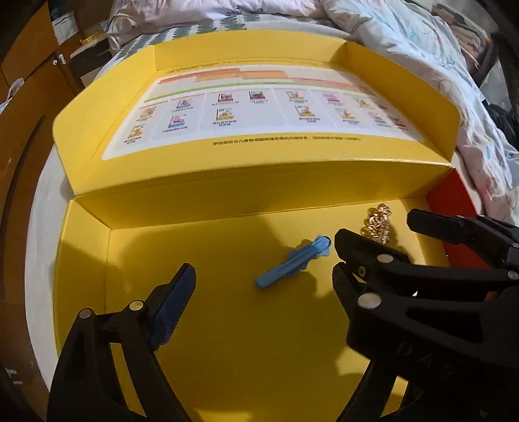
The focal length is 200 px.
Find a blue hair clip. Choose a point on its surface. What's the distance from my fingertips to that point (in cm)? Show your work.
Where the fingertips would meet: pixel (260, 264), depth ~ 13.1 cm
Blue hair clip: pixel (294, 262), depth ~ 12.2 cm
Forward = object depth - fingertip depth = 12.2 - 13.1 = -0.9 cm
Right of the fingertips ~ 2.1 cm
Down from the fingertips ~ -0.3 cm
Straight-line distance = sqrt(forward**2 + right**2 + down**2) = sqrt((-0.9)**2 + 2.1**2 + (-0.3)**2) = 2.3 cm
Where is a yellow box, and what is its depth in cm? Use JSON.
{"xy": [226, 357], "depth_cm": 10.3}
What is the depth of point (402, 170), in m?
0.124
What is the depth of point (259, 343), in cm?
10.8
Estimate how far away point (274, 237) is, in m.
0.142
